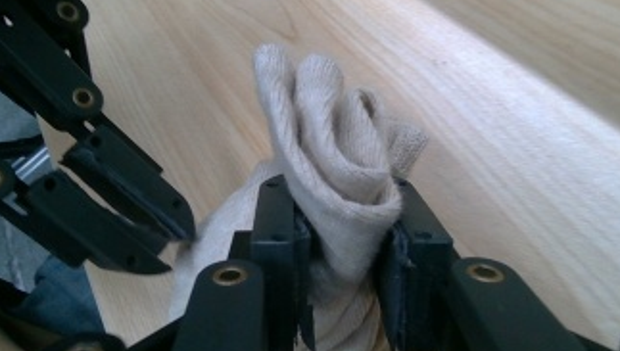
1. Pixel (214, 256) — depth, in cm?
10.1 cm
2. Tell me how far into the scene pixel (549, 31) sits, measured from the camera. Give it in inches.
5.3 in
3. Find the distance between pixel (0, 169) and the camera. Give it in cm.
8.8 cm
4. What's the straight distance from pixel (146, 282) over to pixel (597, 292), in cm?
14.0 cm
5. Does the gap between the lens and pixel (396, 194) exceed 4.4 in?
no
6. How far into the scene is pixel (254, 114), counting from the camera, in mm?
165 mm
